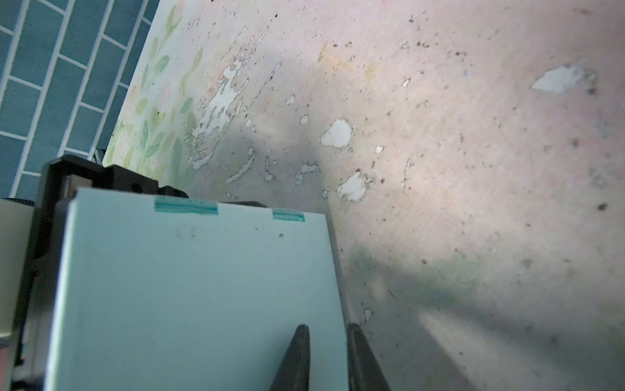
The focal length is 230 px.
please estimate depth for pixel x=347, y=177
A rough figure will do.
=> 5 in
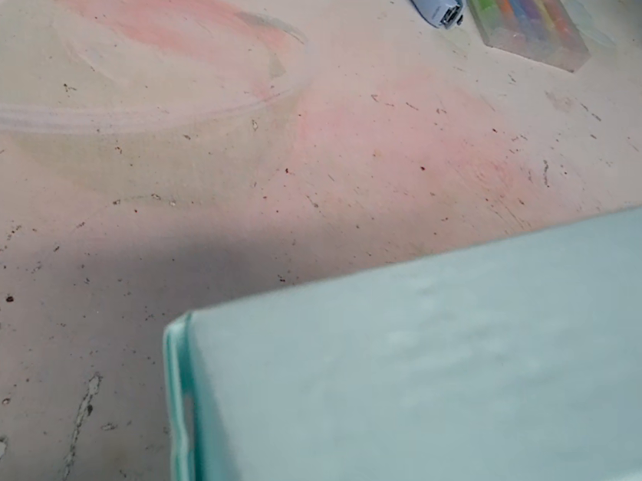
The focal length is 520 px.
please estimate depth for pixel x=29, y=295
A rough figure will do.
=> 8 in
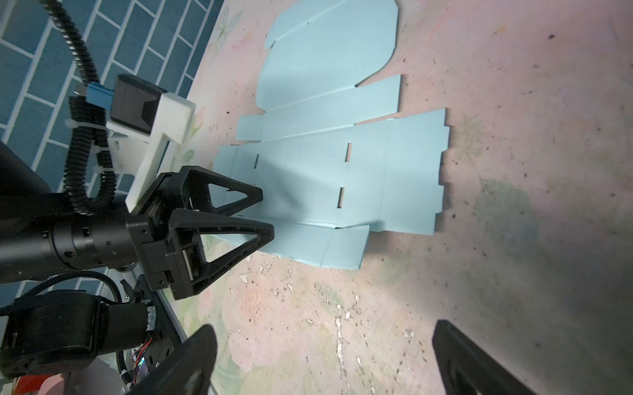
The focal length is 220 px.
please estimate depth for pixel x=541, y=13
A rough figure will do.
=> 6 in
